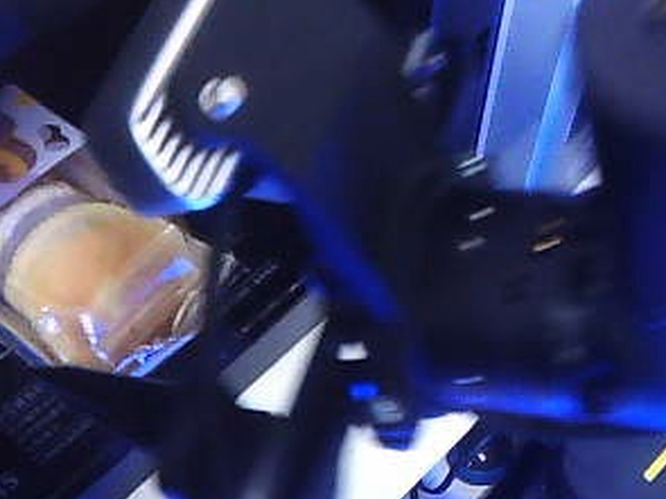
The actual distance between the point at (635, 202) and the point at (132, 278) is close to 206mm.
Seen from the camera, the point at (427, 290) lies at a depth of 243mm.
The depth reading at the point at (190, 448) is 242mm.
